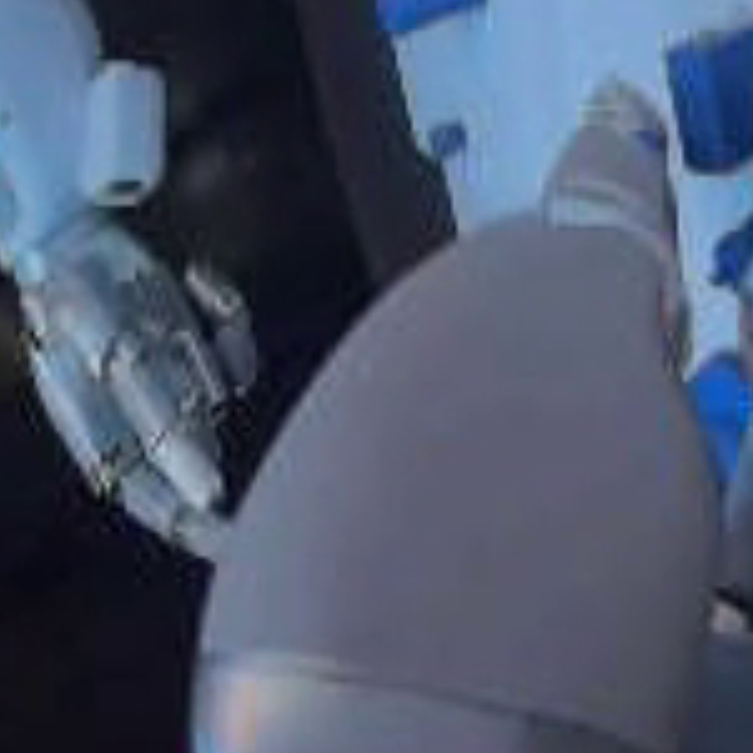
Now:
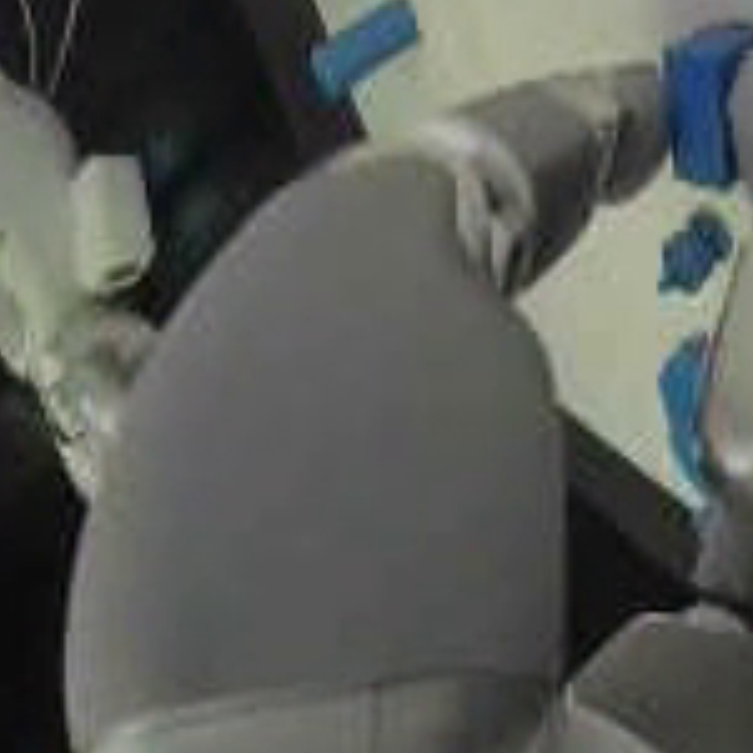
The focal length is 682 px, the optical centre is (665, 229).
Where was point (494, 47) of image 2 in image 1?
[567, 17]
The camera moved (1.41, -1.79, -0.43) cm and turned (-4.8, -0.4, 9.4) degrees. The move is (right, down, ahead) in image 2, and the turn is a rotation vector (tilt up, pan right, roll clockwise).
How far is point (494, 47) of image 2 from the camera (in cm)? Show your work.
In image 1: (567, 17)
Lens distortion: too large to triangulate
Depth ≈ 20.1 cm
